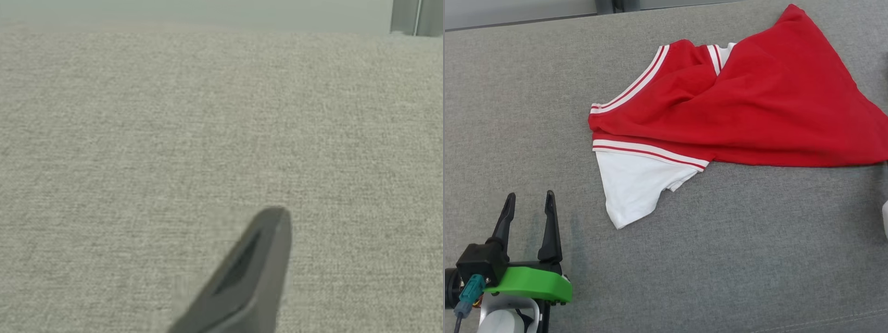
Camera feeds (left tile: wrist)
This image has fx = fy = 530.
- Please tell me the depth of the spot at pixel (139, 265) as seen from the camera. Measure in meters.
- It's about 0.195 meters away.
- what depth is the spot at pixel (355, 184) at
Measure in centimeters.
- It's about 21.6 centimeters away.
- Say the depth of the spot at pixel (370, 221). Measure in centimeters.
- Approximately 19.8 centimeters.
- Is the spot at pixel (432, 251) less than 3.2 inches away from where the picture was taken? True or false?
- false
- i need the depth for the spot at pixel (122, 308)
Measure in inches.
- 7.1 inches, roughly.
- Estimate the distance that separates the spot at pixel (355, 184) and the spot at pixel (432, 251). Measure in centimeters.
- It comes to 4.6 centimeters.
